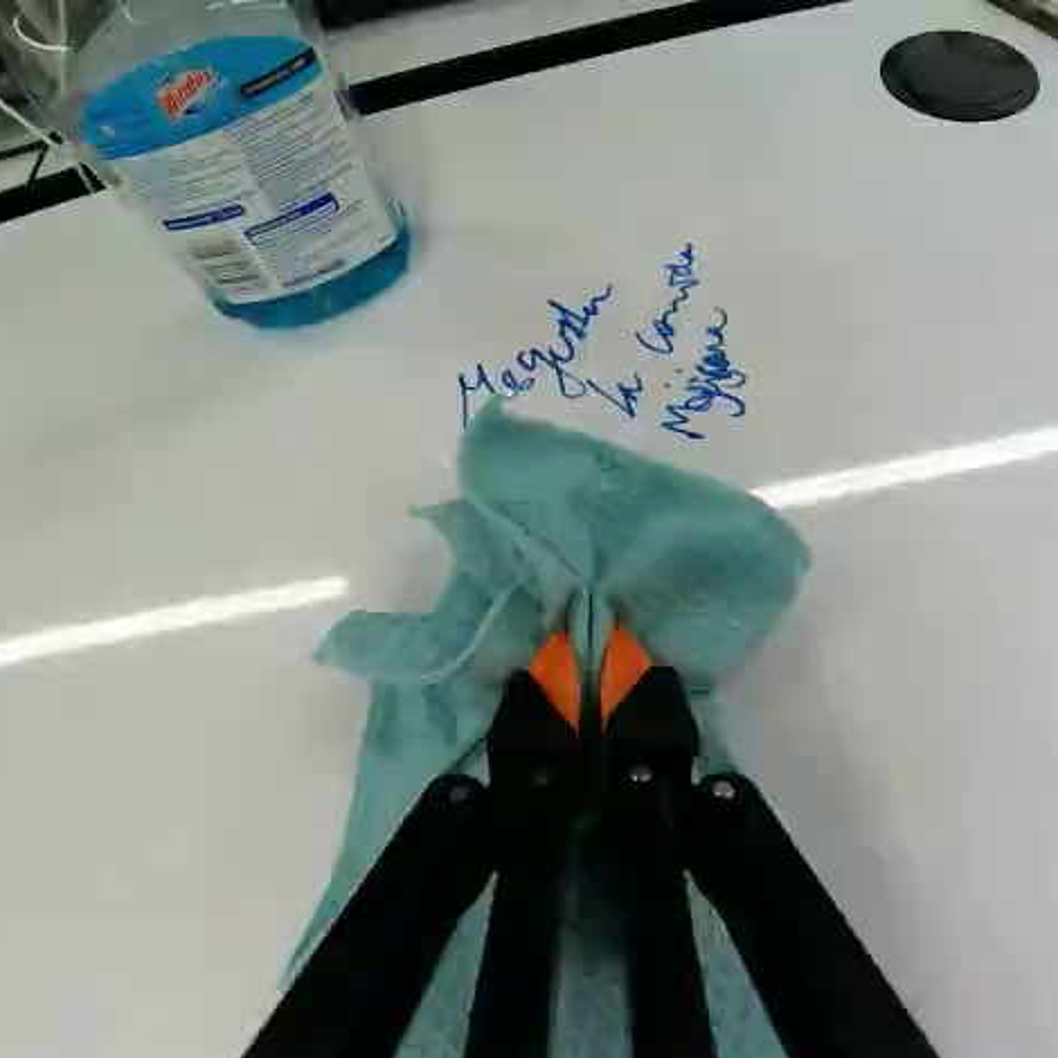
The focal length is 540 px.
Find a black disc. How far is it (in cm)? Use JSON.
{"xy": [960, 75], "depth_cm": 31.1}
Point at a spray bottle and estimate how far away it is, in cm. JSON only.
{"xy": [262, 192], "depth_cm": 22.9}
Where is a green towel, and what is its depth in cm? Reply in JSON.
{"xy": [633, 530], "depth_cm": 16.4}
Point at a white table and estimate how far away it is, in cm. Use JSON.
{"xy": [1016, 743], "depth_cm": 19.1}
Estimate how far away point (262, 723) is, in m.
0.219
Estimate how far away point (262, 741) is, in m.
0.217
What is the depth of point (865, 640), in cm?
20.8
